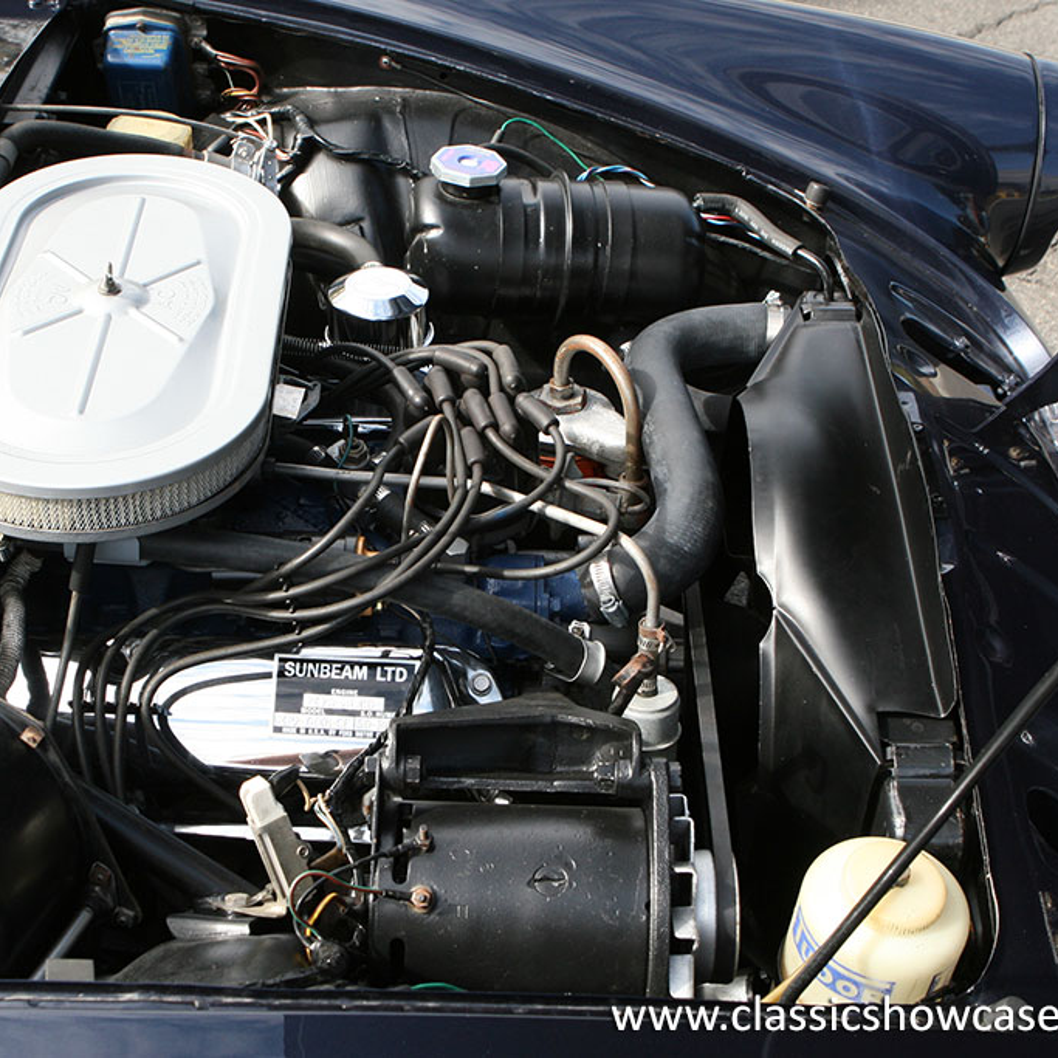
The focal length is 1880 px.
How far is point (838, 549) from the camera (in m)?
1.31
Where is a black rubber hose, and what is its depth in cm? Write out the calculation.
Location: (408, 594)
Edges: (144, 536), (586, 648)
Span in the image = √((586 − 144)² + (648 − 536)²) = 456 px
Real span ≈ 32.3 cm
Depth = focal length × real span / span in the image = 1880 × 32.3 / 456 = 133.2 cm
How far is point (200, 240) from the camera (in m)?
1.43
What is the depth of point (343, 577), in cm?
133.3
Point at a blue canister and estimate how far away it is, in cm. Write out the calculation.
Location: (146, 61)
Edges: (126, 10), (172, 112)
Span in the image = √((172 − 126)² + (112 − 10)²) = 112 px
Real span ≈ 10.6 cm
Depth = focal length × real span / span in the image = 1880 × 10.6 / 112 = 177.9 cm
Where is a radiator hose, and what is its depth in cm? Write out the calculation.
Location: (680, 442)
Edges: (640, 609), (710, 305)
Span in the image = √((710 − 640)² + (609 − 305)²) = 312 px
Real span ≈ 23.4 cm
Depth = focal length × real span / span in the image = 1880 × 23.4 / 312 = 141.0 cm
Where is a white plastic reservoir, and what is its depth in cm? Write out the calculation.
Location: (888, 930)
Edges: (787, 931), (968, 924)
Span in the image = √((968 − 787)² + (931 − 924)²) = 181 px
Real span ≈ 10.8 cm
Depth = focal length × real span / span in the image = 1880 × 10.8 / 181 = 112.2 cm
